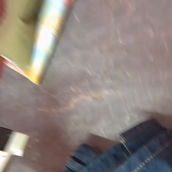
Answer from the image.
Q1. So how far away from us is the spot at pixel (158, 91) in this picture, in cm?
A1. Around 25.7 cm

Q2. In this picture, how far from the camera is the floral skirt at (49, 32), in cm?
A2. Around 42.8 cm

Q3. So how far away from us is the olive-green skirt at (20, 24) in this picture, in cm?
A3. Around 41.6 cm

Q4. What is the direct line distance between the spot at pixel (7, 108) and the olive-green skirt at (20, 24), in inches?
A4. Around 8.1 in

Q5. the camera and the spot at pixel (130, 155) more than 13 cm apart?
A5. Yep

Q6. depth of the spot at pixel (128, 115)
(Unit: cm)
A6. Around 27.3 cm

